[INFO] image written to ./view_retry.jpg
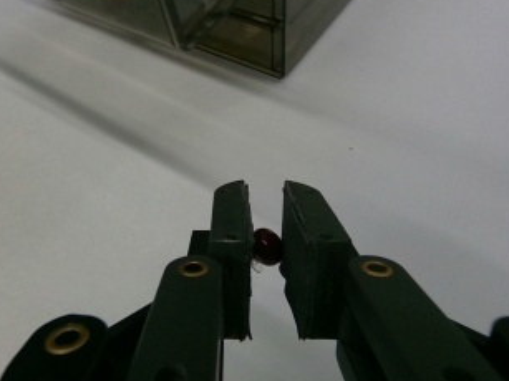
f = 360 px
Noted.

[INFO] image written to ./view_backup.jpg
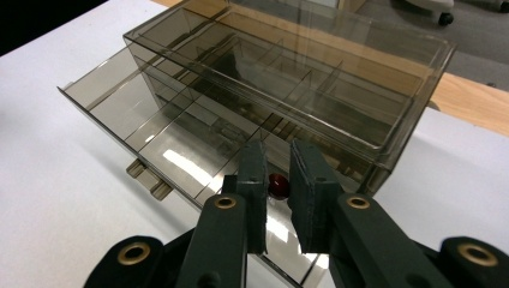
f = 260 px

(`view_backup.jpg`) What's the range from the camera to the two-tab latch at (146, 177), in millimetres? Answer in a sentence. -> It's roughly 162 mm from the lens.
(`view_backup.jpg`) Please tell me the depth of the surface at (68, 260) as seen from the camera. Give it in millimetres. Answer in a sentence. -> That's 221 mm.
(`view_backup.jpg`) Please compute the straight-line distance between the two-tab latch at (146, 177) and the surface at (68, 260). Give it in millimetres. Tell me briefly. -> Roughly 134 mm.
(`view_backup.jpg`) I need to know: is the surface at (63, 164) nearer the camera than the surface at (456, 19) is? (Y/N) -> Y
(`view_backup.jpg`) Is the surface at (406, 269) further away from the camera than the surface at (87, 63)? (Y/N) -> N
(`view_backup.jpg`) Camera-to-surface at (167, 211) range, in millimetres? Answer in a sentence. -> The surface at (167, 211) sits about 240 mm away.
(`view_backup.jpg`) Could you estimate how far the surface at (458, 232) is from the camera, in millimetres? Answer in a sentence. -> Its depth is about 211 mm.
